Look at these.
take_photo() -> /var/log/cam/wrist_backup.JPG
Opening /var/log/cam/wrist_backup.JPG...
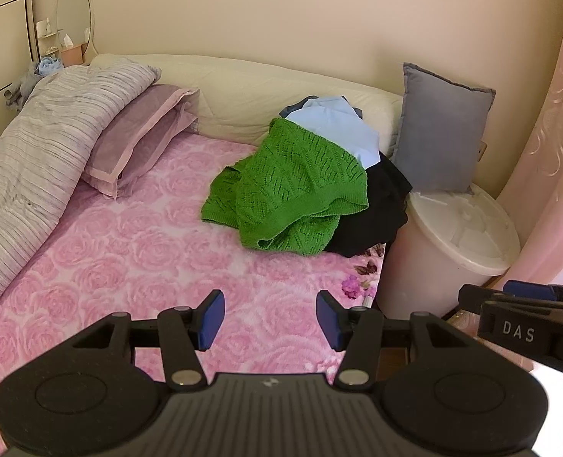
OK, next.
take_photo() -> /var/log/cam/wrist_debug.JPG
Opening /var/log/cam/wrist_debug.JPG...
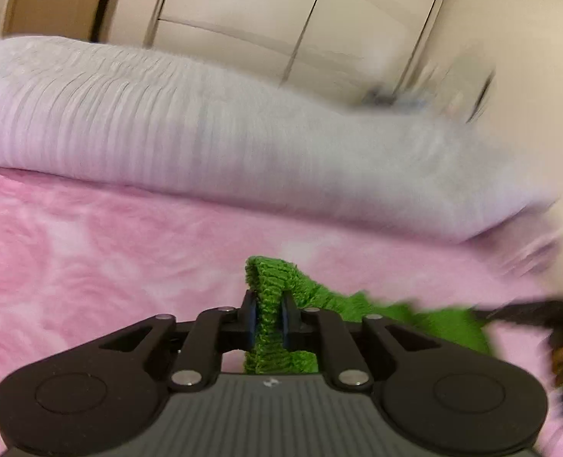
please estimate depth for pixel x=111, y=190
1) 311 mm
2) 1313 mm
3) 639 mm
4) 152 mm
1
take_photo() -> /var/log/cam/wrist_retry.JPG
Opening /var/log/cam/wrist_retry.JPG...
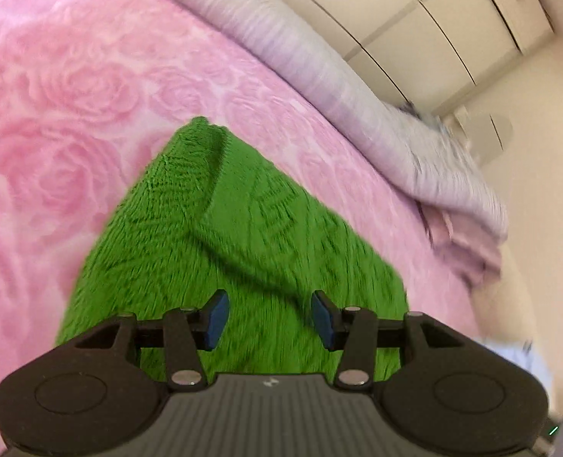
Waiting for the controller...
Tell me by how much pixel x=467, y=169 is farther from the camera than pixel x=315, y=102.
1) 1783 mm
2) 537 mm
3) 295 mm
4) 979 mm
3
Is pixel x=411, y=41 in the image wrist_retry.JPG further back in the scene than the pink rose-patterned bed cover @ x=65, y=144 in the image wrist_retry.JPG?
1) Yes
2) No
1
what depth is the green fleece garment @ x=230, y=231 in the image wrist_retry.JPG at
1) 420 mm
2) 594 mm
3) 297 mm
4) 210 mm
4
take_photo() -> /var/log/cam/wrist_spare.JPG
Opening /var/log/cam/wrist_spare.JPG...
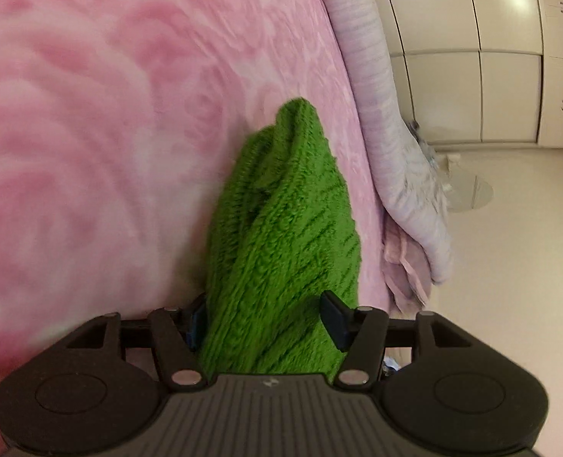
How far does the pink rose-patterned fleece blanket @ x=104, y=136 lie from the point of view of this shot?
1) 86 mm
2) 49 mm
1
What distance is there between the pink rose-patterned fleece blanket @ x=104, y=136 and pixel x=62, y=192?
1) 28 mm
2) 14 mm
1
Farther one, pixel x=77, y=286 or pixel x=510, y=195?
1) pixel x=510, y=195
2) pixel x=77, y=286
1
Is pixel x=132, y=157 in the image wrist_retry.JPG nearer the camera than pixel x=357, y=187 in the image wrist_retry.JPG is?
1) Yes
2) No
1
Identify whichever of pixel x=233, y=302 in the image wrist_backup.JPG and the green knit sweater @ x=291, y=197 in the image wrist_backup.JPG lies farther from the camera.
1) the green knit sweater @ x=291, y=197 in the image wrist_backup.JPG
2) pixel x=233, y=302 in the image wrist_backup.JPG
1
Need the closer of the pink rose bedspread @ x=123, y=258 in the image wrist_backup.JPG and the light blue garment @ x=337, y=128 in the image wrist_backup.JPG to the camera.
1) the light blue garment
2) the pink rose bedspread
2
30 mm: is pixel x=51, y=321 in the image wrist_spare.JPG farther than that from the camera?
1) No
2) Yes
2
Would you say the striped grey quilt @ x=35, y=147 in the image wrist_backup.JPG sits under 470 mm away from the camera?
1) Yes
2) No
2
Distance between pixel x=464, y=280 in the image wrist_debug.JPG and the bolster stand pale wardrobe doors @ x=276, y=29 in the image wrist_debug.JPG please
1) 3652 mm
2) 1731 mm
2
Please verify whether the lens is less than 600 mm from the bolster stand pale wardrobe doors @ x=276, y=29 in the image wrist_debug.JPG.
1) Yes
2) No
2
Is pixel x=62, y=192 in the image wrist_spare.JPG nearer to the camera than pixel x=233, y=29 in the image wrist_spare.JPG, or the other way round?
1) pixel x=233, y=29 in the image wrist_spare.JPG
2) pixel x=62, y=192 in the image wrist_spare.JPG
2
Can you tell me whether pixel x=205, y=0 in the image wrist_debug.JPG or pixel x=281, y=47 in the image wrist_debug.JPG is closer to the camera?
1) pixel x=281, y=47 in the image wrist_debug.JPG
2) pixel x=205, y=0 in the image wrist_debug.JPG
2
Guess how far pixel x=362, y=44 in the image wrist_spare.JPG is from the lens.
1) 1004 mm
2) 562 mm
2
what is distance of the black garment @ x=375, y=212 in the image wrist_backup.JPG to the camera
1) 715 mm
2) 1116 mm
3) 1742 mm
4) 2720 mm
1
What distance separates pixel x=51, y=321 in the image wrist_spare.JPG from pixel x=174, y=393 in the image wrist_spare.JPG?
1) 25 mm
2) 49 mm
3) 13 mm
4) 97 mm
2
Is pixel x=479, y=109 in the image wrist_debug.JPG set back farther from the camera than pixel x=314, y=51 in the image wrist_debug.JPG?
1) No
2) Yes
1
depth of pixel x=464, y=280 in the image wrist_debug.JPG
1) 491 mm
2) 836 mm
1
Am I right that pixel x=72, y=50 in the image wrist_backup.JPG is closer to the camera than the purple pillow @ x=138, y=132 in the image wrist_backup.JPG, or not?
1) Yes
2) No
2
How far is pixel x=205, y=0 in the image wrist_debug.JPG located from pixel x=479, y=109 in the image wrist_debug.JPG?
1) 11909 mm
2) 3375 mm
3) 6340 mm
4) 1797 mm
4
